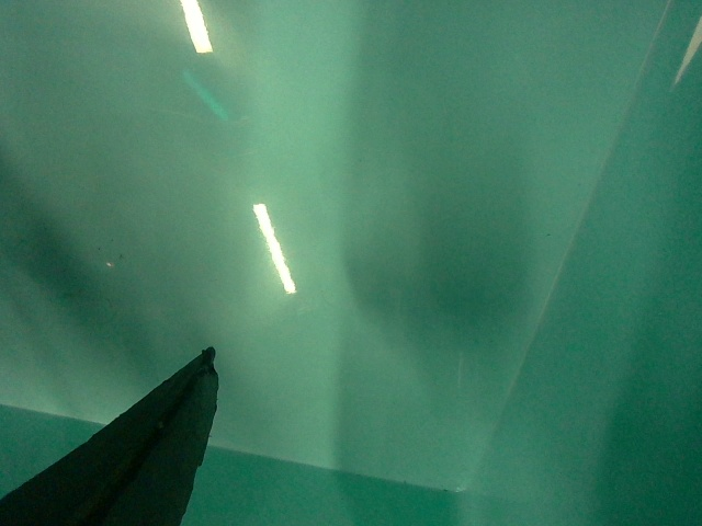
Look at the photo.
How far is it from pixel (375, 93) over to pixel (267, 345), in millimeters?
93mm
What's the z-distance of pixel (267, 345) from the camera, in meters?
0.157m
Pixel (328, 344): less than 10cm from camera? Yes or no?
no
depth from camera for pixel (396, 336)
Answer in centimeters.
15.0cm
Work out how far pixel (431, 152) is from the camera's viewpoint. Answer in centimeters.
12.2cm
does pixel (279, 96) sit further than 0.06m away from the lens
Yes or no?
yes
